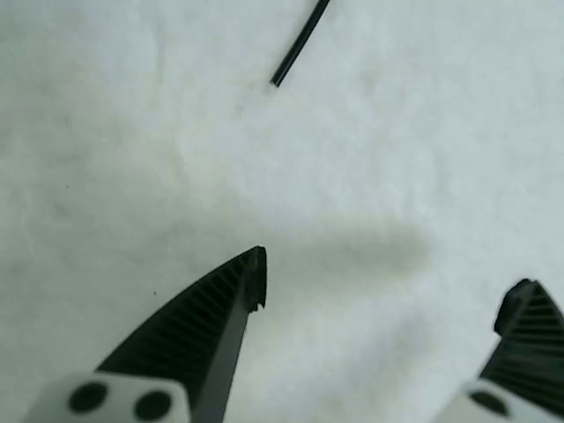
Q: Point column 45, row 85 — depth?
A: about 5.9 in
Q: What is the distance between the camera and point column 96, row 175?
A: about 5.9 in
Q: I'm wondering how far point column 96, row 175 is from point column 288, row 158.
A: about 2.9 in
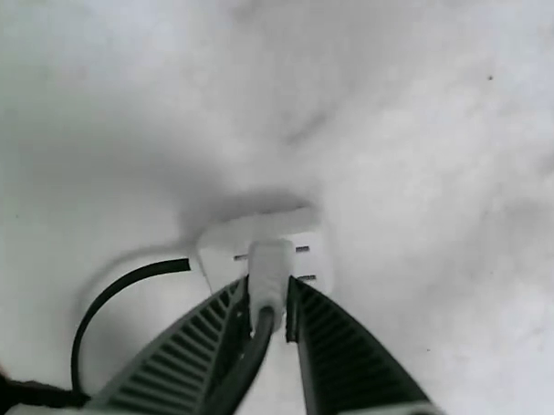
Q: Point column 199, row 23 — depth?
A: about 5.6 in
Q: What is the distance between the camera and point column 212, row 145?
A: about 6.3 in
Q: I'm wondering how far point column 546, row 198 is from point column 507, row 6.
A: about 2.8 in
